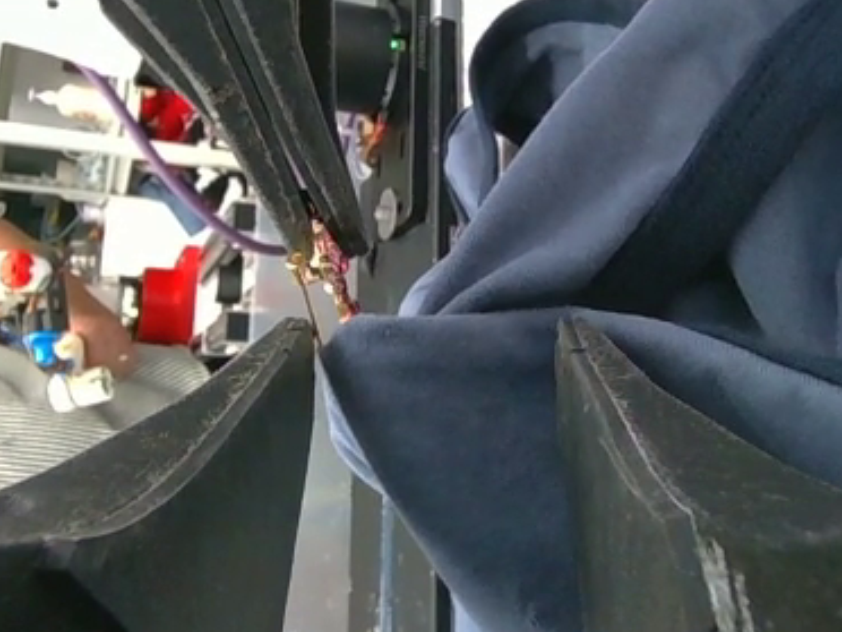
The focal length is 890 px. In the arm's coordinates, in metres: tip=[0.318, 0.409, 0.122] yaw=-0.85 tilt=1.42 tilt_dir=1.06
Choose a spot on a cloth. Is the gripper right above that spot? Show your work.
Cloth: pixel (772, 189)
Where the gripper would land: (434, 335)
Gap right in the picture: about 0.023 m
Gap up in the picture: about 0.026 m
Picture right, in the arm's axes = (cos(yaw), sin(yaw)) = (cos(-0.85), sin(-0.85)) = (0.660, -0.751)
Picture up, in the arm's axes = (-sin(yaw), cos(yaw)) = (0.751, 0.660)
Move = gap right * picture right + gap up * picture up = 0.023 * (0.660, -0.751) + 0.026 * (0.751, 0.660) = (0.035, 0.000) m
New position = tip + move = (0.318, 0.409) + (0.035, 0.000) = (0.353, 0.409) m
Distance to move = sqrt(0.035^2 + 0.000^2) = 0.035 m
Lined up (within 0.02 m)? 0.035 >= 0.02, so no
